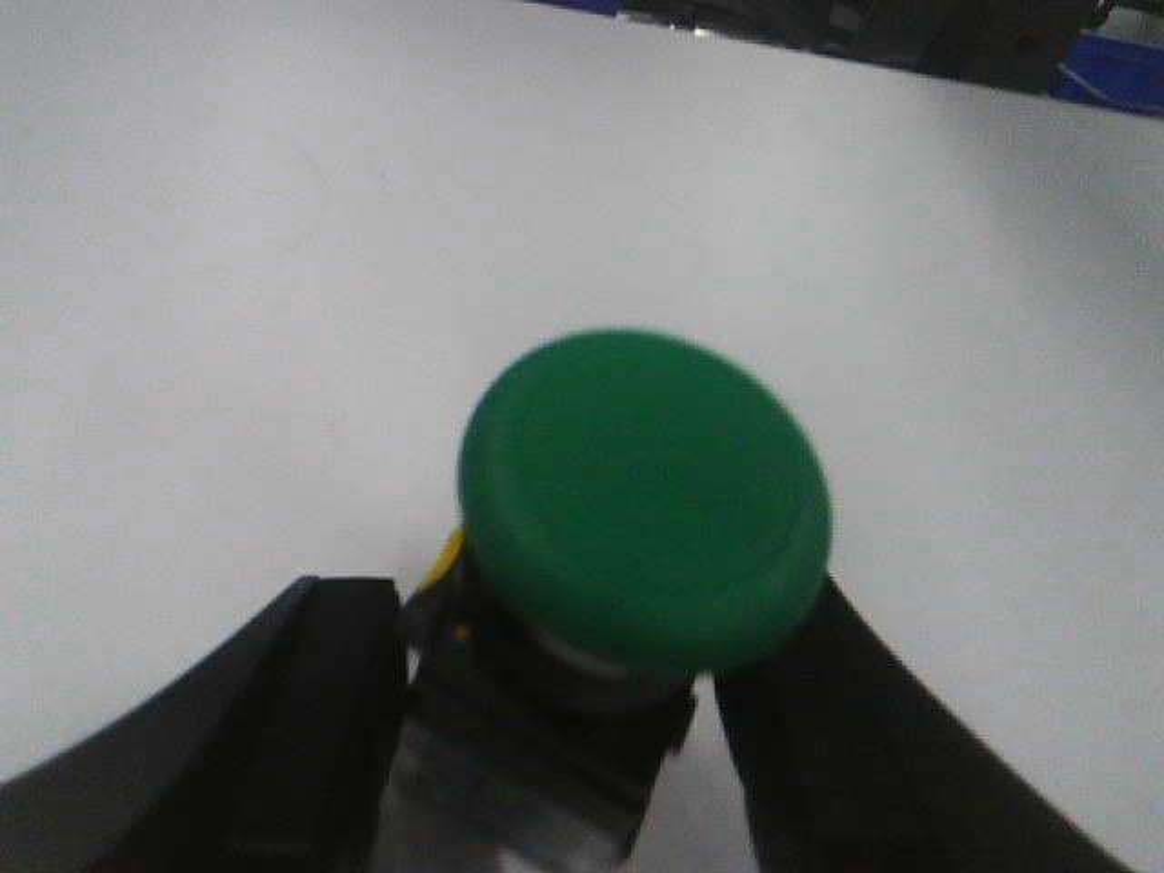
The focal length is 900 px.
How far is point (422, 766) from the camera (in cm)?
10.6
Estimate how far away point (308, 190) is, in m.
0.220
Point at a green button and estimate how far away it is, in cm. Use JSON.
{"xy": [644, 499], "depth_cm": 8.2}
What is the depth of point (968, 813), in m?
0.077
